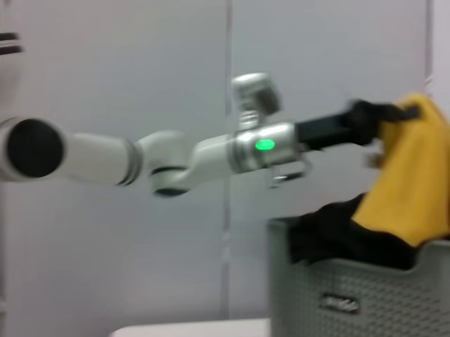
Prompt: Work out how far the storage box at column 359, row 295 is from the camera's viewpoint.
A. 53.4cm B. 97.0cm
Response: A

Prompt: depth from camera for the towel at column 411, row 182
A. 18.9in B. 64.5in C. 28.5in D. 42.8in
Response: A

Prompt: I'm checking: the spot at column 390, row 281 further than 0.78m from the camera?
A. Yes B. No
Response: B

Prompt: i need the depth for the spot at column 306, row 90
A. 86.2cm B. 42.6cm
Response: A

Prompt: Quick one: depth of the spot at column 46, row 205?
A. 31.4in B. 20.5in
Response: A

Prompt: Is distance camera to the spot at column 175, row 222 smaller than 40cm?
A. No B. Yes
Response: A

